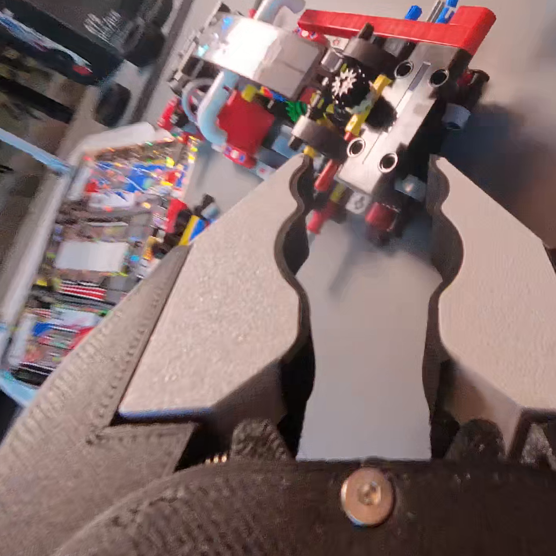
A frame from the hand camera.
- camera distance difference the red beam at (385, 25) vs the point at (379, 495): 8.9 centimeters
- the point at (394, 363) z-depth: 16.8 centimeters
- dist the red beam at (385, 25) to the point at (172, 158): 22.4 centimeters
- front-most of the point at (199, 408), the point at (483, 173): The point at (199, 408)
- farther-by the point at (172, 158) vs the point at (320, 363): 14.4 centimeters
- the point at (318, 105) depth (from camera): 14.8 centimeters
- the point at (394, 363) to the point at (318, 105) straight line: 10.1 centimeters
